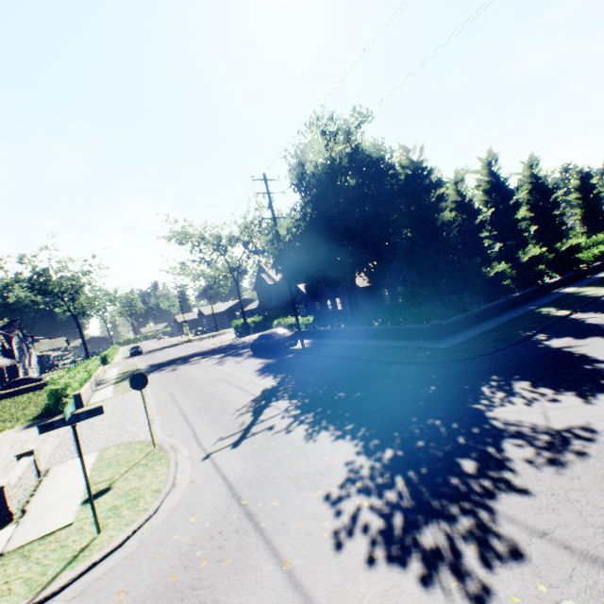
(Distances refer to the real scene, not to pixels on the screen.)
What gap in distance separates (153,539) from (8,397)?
37.6 meters

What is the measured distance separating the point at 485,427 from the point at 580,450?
155 cm

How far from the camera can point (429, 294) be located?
17.3 m

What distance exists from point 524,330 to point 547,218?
671 inches

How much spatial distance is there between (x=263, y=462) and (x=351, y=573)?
11.6ft

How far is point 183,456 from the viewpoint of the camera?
8383mm

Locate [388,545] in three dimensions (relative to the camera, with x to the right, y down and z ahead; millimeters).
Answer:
(1181, 3322, 4129)

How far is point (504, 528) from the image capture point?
157 inches

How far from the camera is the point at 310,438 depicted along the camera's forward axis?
7.71 metres

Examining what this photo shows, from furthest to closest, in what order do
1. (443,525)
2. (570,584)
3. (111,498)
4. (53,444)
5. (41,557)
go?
(53,444) > (111,498) > (41,557) > (443,525) > (570,584)

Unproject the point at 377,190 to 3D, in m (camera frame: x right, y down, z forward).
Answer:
(5.05, -7.52, 20.31)

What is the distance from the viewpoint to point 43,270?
5012 cm

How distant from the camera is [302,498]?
17.9 ft

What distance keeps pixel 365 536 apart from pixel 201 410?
934 centimetres

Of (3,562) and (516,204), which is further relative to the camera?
(516,204)

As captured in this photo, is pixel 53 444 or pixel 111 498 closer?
pixel 111 498

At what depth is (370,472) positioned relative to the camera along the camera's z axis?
5.79 metres

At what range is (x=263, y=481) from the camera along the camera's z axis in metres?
6.27

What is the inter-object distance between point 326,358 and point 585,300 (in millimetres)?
14090

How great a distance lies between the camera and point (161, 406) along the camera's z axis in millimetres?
14156

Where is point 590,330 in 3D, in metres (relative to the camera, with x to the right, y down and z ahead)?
(10.78, 1.08, 11.29)

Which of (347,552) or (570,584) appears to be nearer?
(570,584)

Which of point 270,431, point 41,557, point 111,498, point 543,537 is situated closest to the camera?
point 543,537
